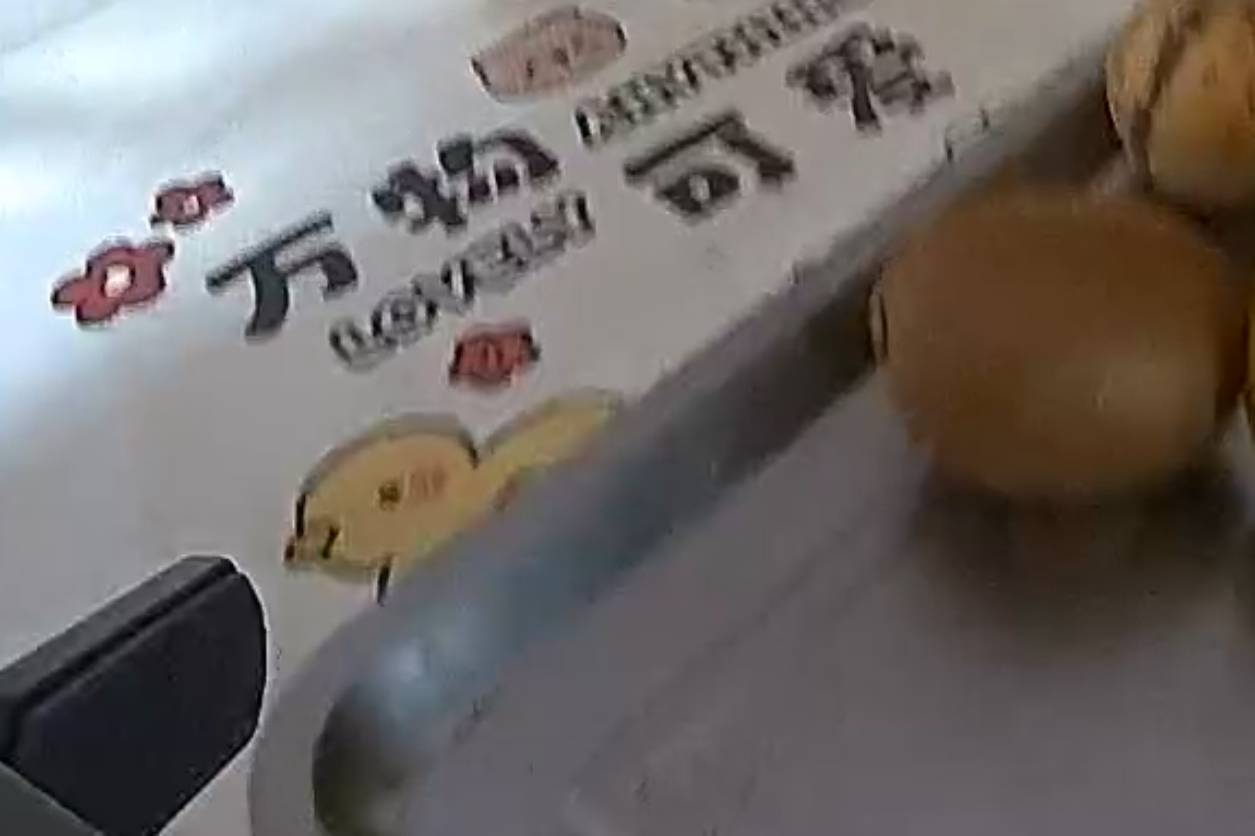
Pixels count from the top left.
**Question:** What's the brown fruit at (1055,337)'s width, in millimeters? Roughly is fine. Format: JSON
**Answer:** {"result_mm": 60}

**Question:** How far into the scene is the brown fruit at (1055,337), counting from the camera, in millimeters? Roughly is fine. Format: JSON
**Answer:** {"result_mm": 255}

